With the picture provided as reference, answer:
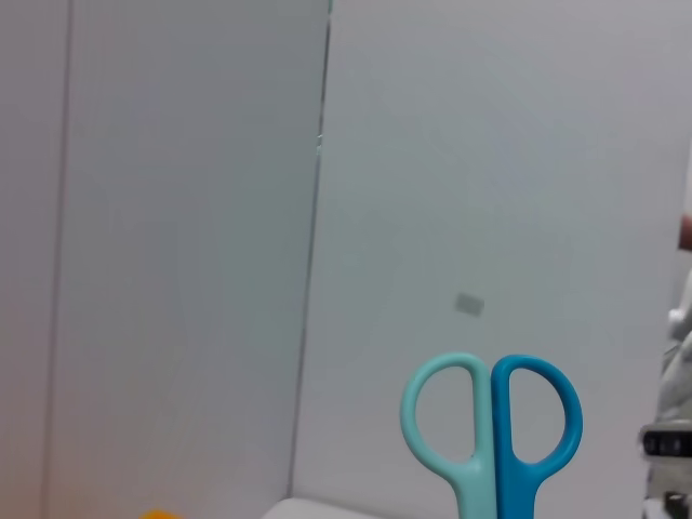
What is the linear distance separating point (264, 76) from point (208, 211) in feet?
0.518

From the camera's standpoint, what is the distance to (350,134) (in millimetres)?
782

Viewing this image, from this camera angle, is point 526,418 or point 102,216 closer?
point 102,216

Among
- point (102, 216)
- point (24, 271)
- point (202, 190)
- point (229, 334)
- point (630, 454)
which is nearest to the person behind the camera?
point (24, 271)

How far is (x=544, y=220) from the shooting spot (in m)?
0.725

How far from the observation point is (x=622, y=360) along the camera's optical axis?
0.713 metres

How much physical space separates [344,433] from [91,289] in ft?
1.454

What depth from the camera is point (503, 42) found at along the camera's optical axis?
0.724m

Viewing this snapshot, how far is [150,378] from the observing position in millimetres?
525

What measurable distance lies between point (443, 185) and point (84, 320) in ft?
1.447

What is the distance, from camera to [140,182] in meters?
0.489

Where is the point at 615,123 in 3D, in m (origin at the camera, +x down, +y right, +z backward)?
(-0.146, 0.290, -0.697)

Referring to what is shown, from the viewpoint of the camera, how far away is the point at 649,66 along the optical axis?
0.683 meters

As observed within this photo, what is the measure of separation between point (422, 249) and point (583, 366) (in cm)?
21.7

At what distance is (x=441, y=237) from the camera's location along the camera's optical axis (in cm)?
75.9

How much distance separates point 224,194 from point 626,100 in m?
0.427

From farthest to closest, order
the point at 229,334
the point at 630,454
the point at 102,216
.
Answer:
the point at 630,454 → the point at 229,334 → the point at 102,216

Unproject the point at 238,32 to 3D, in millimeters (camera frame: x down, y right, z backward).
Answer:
(-205, -90, -592)

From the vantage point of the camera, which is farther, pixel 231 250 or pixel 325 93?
pixel 325 93

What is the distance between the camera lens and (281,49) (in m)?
0.671

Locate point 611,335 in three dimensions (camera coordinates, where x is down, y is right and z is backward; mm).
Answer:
(79, 293, -714)

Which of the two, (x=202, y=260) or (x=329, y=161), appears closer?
(x=202, y=260)

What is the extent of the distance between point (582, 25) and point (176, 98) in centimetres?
44.0
